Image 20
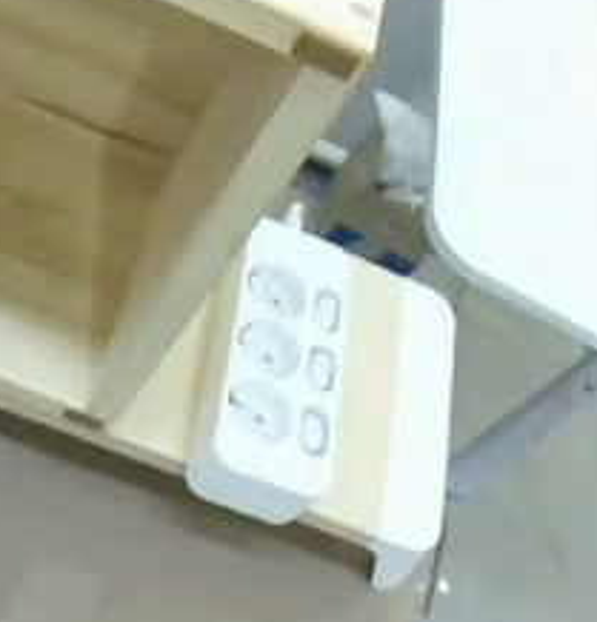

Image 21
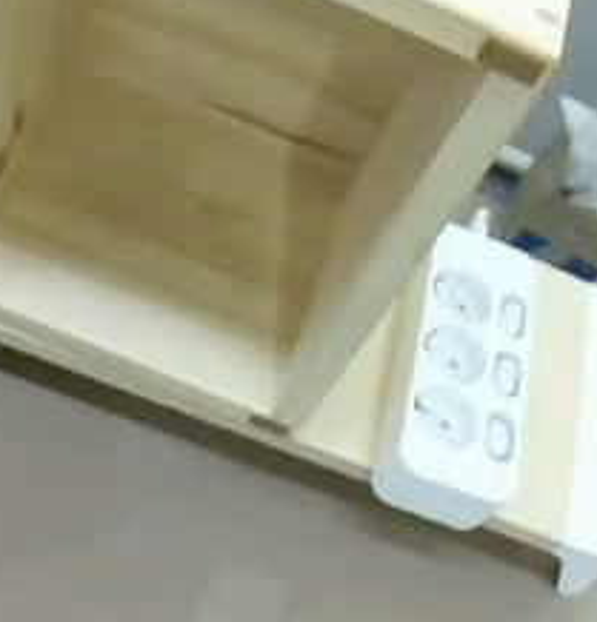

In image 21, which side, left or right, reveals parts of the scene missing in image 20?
Left.
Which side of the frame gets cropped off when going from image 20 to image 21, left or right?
Right.
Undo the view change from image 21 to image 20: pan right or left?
Left.
